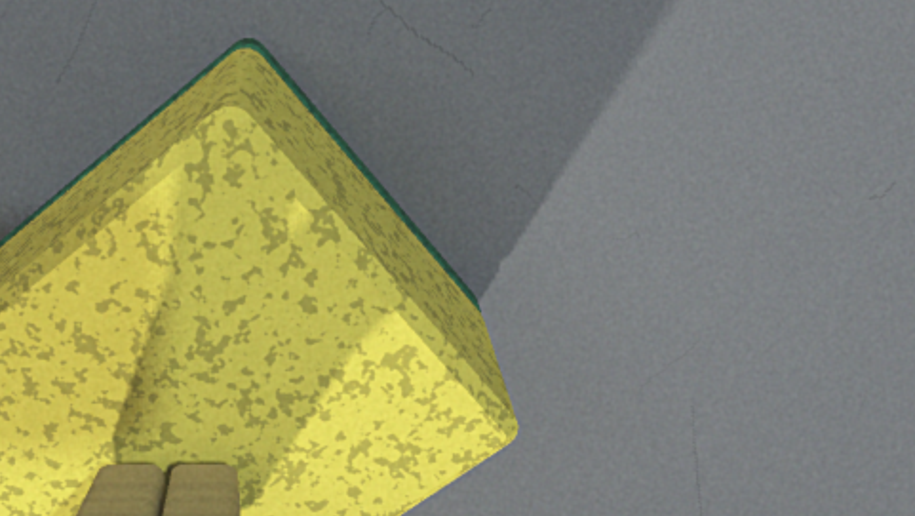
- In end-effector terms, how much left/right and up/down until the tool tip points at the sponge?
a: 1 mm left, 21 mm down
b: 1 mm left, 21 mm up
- b
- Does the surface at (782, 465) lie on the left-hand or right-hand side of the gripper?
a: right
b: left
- a
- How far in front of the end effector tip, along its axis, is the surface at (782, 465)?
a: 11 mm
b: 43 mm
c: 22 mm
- b
